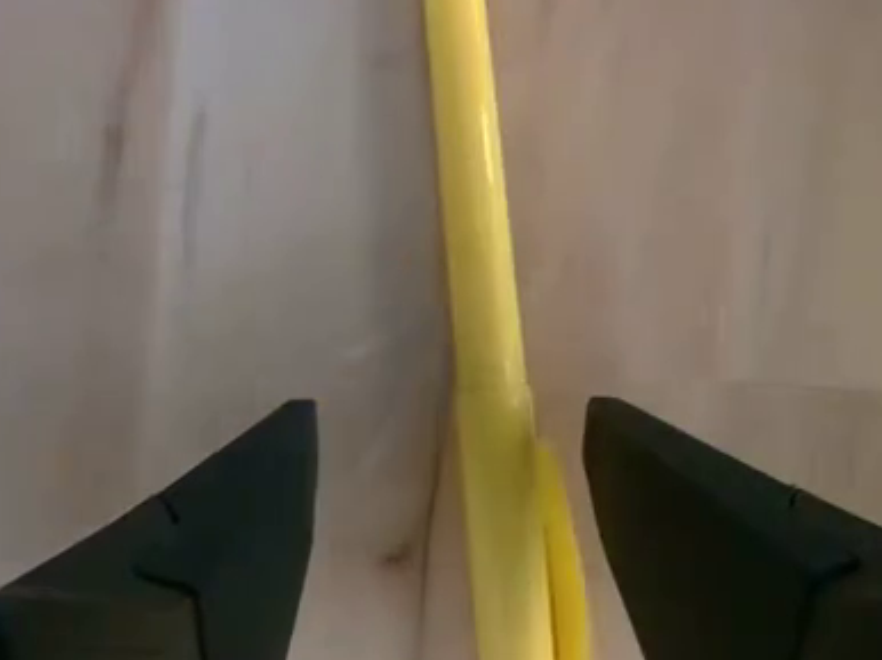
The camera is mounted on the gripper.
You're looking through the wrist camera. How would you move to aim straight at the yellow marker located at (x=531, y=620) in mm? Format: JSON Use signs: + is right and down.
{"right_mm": 8, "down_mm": 23}
